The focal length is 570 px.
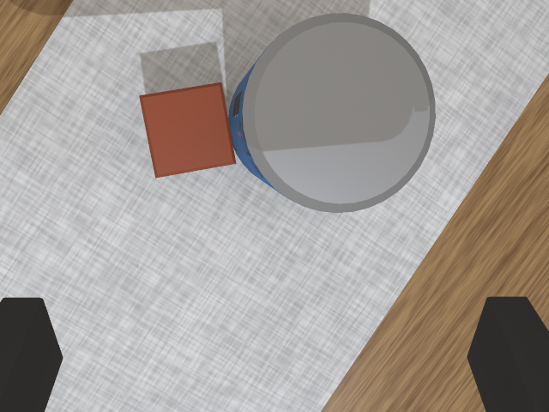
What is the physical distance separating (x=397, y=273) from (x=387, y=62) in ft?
0.526

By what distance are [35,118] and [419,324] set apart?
0.815 feet

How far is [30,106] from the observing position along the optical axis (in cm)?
29.8

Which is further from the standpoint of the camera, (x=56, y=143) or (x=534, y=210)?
(x=534, y=210)

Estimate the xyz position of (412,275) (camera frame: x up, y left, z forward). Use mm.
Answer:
(-41, -81, 338)

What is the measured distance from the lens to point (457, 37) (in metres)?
0.324

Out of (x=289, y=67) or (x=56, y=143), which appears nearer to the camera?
(x=289, y=67)

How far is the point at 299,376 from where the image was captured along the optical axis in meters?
0.336

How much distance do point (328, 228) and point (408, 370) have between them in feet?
0.336

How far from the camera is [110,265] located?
1.030ft

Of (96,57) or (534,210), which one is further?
(534,210)

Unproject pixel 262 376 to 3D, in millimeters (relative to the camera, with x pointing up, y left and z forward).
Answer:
(-100, 7, 333)

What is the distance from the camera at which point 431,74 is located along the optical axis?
325 mm

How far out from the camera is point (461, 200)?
33.6 centimetres

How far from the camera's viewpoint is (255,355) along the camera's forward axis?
33.1 centimetres

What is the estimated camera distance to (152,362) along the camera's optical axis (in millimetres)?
323

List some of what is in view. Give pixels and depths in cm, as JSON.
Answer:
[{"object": "can", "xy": [334, 113], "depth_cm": 20.9}, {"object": "block", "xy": [188, 130], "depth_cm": 27.2}]
